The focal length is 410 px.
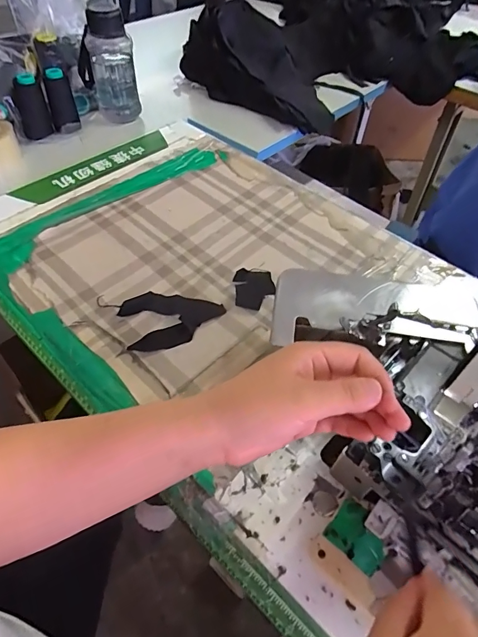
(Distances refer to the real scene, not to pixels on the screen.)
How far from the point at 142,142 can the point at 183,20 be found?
0.78 meters

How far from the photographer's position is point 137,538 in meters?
1.03

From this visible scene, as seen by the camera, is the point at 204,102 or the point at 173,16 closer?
the point at 204,102

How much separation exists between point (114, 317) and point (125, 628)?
852 mm

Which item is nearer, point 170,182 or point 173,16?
point 170,182

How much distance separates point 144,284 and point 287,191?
1.065 feet

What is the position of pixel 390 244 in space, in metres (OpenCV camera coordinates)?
(0.239, -0.117, 0.642)

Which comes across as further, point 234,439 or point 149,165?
point 149,165

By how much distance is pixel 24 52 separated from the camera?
88.6 cm

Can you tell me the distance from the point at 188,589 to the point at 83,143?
104.9 cm

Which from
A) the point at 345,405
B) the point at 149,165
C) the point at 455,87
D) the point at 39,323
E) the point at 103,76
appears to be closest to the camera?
the point at 345,405

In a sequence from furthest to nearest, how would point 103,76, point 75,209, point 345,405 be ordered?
point 103,76 → point 75,209 → point 345,405

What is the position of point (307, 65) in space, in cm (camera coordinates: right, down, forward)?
(18.1, -66.4, 106.9)

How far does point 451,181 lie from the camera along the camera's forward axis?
87.5 centimetres

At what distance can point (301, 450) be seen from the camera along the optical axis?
42.9cm

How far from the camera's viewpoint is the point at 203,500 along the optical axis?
394mm

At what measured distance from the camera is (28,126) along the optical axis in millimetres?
794

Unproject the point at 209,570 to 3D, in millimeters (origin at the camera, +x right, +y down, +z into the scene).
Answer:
(-73, 627, 1011)

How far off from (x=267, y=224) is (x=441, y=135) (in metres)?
1.20

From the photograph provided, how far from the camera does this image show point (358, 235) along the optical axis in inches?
25.96

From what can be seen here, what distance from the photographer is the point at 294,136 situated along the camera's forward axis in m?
0.90

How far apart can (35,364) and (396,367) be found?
0.86 meters

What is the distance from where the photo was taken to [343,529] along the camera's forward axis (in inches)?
14.98
